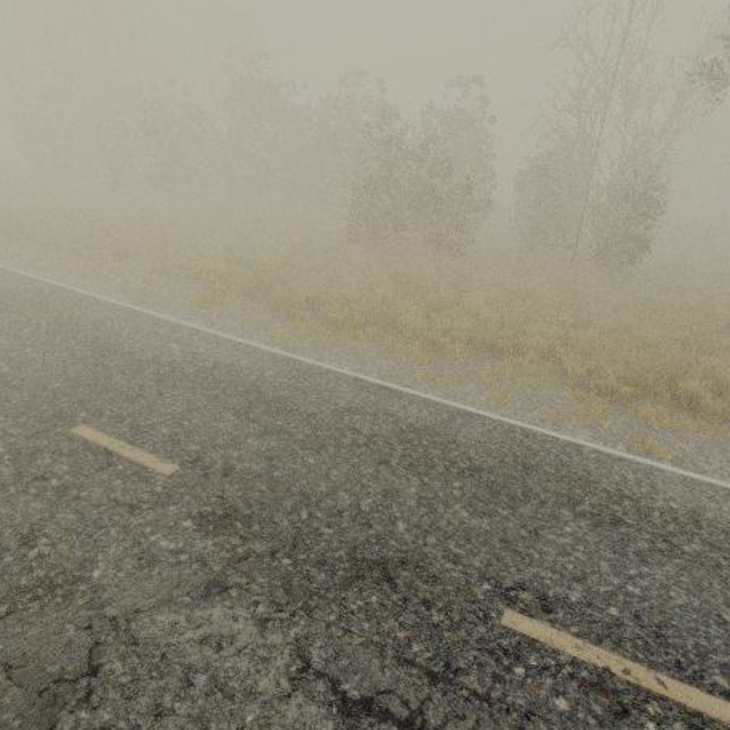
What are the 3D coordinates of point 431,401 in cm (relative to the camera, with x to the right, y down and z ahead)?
(103, 53, 778)

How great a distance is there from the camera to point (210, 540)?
181 inches

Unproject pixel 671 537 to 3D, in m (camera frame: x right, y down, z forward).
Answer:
(3.17, 1.76, 5.20)

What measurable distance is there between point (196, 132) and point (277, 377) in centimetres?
2440

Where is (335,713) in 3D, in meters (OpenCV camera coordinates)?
(-0.18, 2.20, 3.33)

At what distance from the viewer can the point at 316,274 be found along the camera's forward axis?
14482 mm

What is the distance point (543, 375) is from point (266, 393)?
518 cm

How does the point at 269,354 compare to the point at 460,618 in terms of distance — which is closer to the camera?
the point at 460,618

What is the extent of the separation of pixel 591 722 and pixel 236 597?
264 centimetres

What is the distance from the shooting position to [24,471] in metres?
5.26

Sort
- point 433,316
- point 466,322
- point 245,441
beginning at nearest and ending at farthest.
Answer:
point 245,441
point 466,322
point 433,316

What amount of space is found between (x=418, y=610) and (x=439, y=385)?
5.02 metres

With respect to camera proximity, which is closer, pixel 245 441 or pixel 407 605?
pixel 407 605

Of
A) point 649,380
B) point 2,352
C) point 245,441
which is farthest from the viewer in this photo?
point 649,380

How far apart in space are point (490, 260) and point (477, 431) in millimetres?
13492

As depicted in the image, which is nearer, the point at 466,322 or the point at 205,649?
the point at 205,649

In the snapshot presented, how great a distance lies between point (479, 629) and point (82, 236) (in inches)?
621

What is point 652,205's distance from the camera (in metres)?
16.8

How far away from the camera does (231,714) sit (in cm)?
329

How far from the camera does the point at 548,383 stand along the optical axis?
9.26 metres

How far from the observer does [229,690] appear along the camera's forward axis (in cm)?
342

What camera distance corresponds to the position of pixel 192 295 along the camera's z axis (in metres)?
11.3

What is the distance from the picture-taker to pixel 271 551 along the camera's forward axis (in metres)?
4.53
